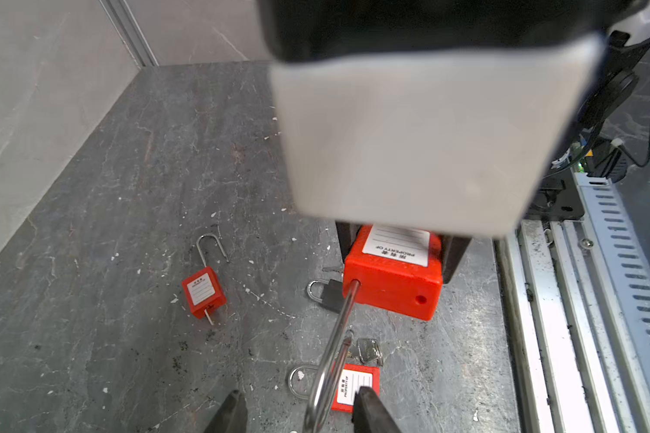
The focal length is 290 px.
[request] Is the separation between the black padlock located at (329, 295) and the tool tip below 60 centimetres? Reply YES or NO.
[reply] YES
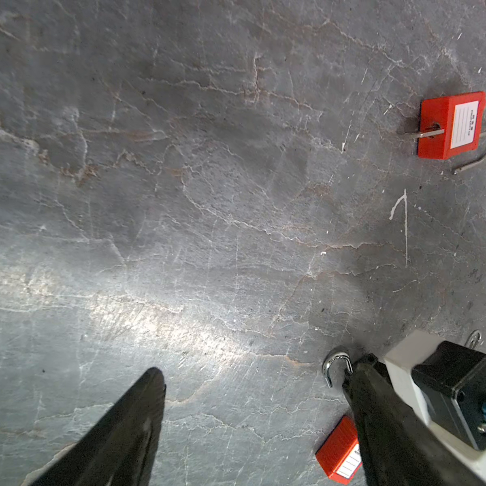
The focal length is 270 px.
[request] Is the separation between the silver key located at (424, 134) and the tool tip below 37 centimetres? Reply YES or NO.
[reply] YES
